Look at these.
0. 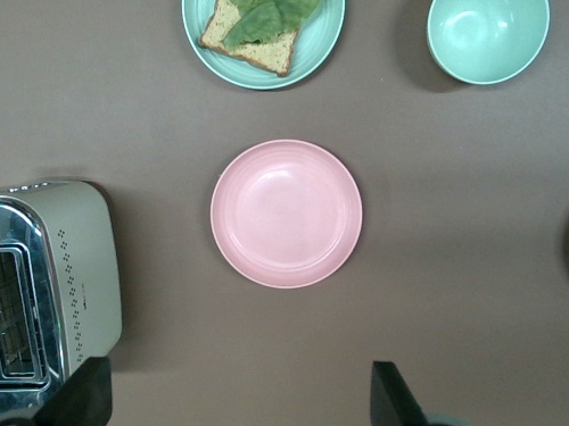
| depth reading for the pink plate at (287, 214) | 60.3cm |
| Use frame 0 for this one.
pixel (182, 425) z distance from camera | 66.2cm |
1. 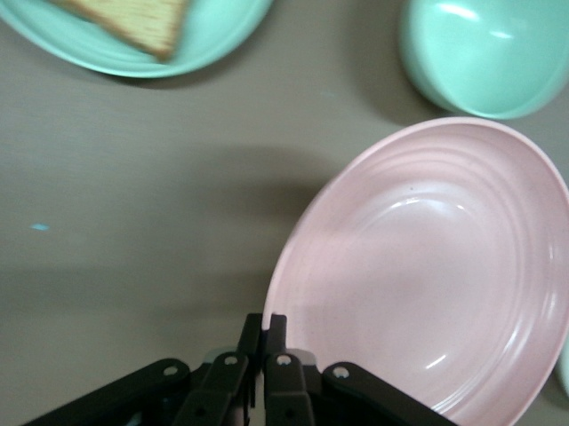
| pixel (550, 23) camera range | 27.2cm |
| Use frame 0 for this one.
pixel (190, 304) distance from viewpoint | 63.0cm |
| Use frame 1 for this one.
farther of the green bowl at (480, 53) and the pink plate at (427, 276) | the green bowl |
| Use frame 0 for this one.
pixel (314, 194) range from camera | 59.7cm |
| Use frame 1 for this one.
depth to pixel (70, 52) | 22.7cm |
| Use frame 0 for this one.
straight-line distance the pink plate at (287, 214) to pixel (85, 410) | 48.3cm |
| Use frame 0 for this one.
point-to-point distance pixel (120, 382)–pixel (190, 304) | 17.0cm |
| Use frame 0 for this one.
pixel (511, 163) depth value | 58.6cm |
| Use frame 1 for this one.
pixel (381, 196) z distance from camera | 17.4cm |
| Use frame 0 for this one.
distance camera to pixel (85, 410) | 12.8cm |
